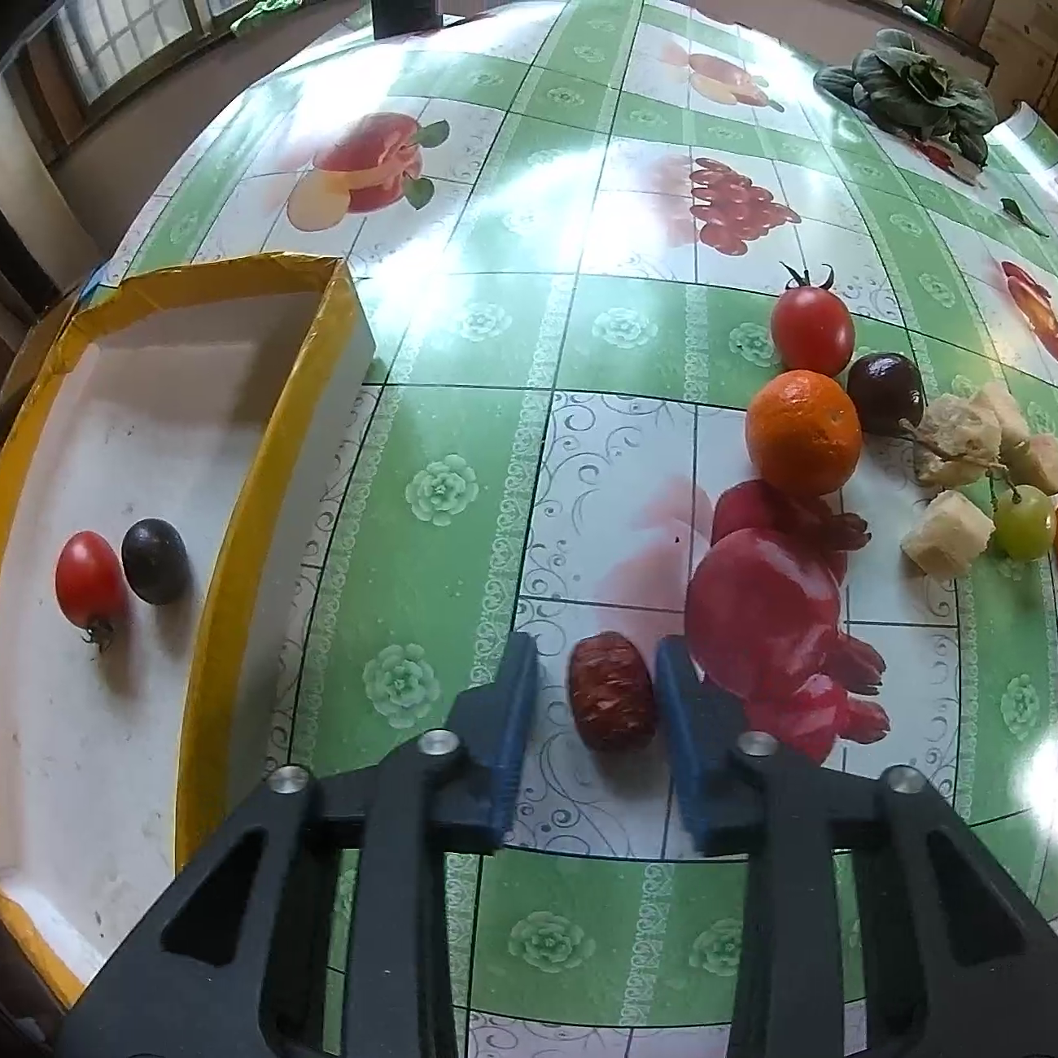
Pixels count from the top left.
If the arm swaps the places of the wrinkled red date and the tomato seen at (810,317), which way does the wrinkled red date travel in the image, right or left?
=> right
Counting objects from the left edge of the photo, would the tomato seen at (810,317) be counted before the wrinkled red date?
=> no
